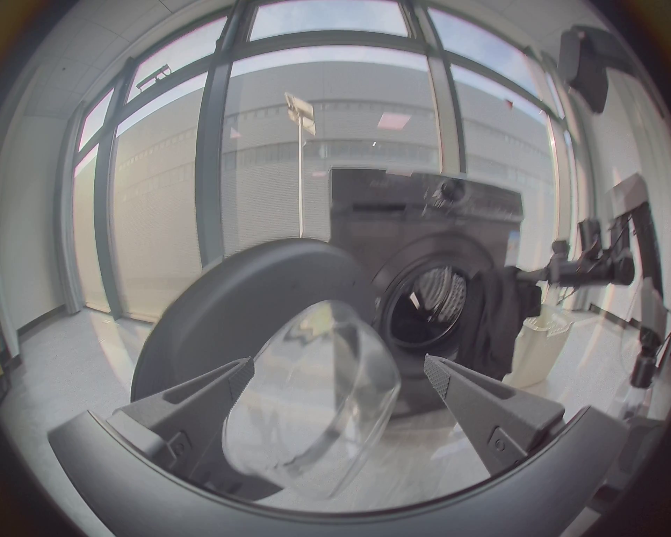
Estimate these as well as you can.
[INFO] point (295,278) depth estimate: 7.3 inches
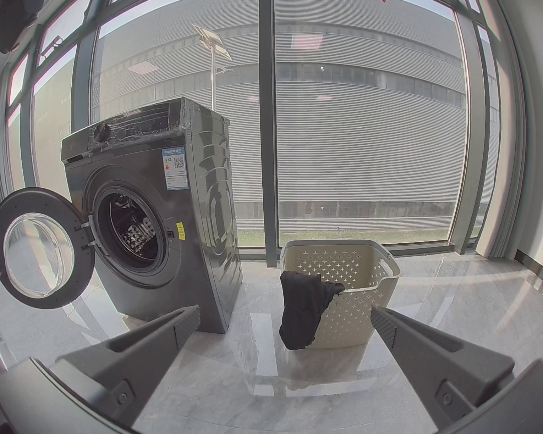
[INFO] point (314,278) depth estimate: 18.4 inches
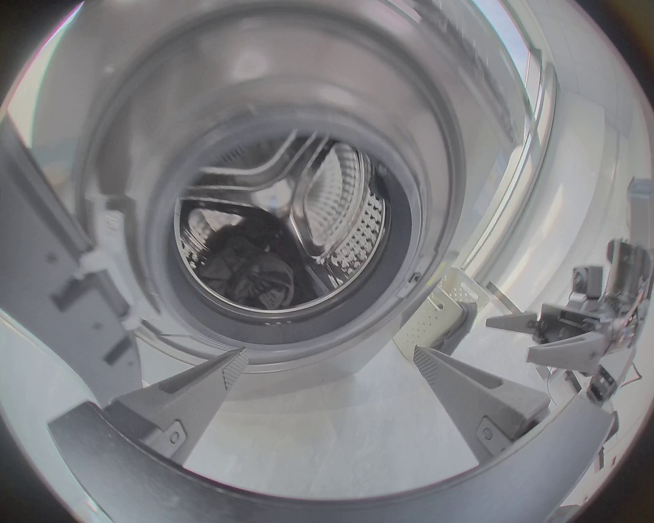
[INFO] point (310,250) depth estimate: 21.5 inches
